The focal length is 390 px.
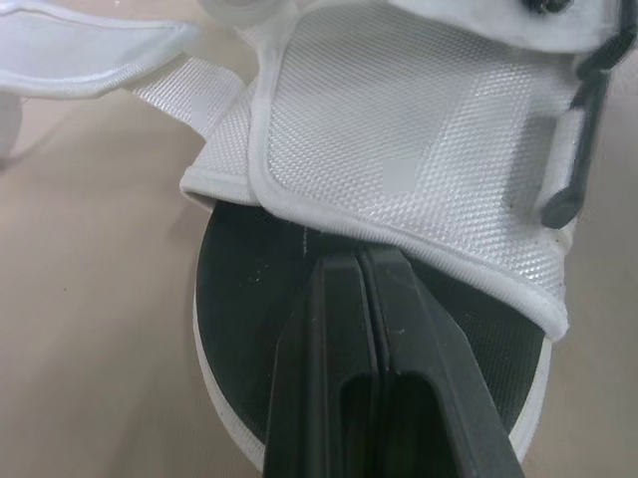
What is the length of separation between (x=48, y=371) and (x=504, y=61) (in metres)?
0.15

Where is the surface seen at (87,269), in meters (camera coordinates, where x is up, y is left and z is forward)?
(-0.010, 0.082, 0.136)

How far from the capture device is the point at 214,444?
3.45 inches

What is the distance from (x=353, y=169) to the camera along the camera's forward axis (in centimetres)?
9.6

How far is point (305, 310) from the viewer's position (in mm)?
68

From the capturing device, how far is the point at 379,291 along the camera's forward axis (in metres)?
0.07

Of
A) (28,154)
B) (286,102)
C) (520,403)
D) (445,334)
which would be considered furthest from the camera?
(28,154)

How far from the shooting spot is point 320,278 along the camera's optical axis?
0.07 meters

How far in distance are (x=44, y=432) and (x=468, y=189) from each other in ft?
0.40

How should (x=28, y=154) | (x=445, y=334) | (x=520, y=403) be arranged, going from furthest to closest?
(x=28, y=154) → (x=520, y=403) → (x=445, y=334)

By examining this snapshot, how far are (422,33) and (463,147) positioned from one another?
0.04 meters

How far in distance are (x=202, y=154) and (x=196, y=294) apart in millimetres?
41

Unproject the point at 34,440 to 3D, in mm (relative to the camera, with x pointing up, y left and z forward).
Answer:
(-51, 72, 97)

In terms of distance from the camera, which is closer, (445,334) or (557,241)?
(445,334)

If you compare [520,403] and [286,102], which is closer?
[520,403]

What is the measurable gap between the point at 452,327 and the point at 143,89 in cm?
13.1

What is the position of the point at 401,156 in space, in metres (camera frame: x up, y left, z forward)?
(0.020, -0.020, 0.097)

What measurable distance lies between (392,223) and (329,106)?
4.2cm

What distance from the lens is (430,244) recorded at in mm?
85

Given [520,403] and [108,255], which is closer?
[520,403]

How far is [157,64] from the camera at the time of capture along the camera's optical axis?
0.14m

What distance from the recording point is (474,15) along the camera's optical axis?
10.2 centimetres

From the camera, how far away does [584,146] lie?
9.4 centimetres
